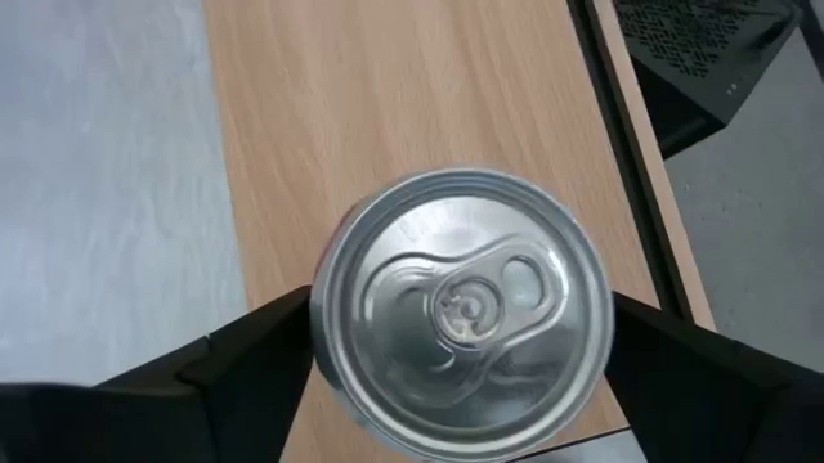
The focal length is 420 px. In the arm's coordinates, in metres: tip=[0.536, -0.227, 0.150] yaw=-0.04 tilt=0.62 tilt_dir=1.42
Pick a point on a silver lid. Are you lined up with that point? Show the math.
Silver lid: at (461, 309)
Spot straight below the gripper: (454, 305)
Gap right in the picture: about -0.003 m
Gap up in the picture: about -0.003 m
Picture right, in the arm's axes = (cos(yaw), sin(yaw)) = (cos(-0.04), sin(-0.04)) = (0.999, -0.040)
Picture up, in the arm's axes = (-sin(yaw), cos(yaw)) = (0.040, 0.999)
Move = gap right * picture right + gap up * picture up = -0.003 * (0.999, -0.040) + (-0.003) * (0.040, 0.999) = (-0.003, -0.003) m
Goal = tip + move = (0.536, -0.227) + (-0.003, -0.003) = (0.533, -0.230) m
Length of the move = sqrt((-0.003)^2 + (-0.003)^2) = 0.004 m
Lined up (within 0.02 m)? 0.004 < 0.02, so yes
